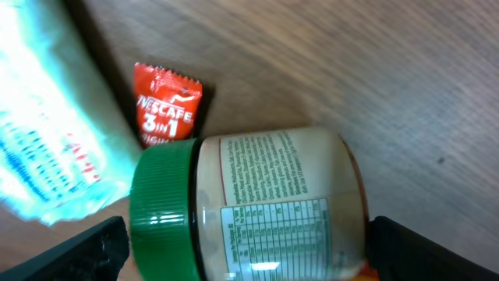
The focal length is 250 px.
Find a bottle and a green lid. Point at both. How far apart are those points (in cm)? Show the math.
Bottle: pixel (248, 206), depth ≈ 8.7 cm
Green lid: pixel (160, 229), depth ≈ 8.7 cm
Offset across the image ≈ 3.1 cm
Depth offset = 8.7 − 8.7 = 0.0 cm
Distance = √(offset across the image² + depth offset²) = √(3.1² + 0.0²) = 3.1 cm
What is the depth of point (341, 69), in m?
0.121
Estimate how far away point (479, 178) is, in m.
0.147
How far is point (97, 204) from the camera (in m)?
0.124
